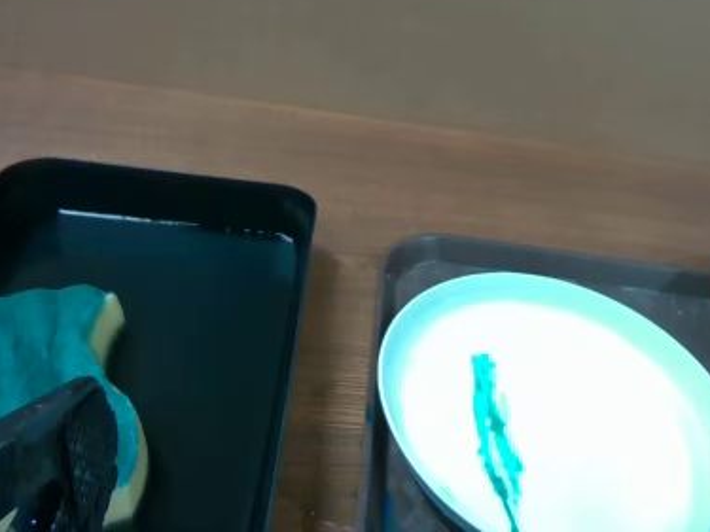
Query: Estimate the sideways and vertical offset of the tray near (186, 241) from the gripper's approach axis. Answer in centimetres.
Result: Left by 14.9 centimetres / down by 12.6 centimetres
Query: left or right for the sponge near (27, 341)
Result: Left
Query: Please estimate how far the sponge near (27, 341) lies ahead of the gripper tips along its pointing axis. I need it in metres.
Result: Approx. 0.137 metres
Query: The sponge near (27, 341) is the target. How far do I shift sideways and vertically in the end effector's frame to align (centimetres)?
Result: Left by 17.0 centimetres / down by 10.1 centimetres
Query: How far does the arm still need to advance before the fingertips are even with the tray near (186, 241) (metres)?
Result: Approx. 0.265 metres
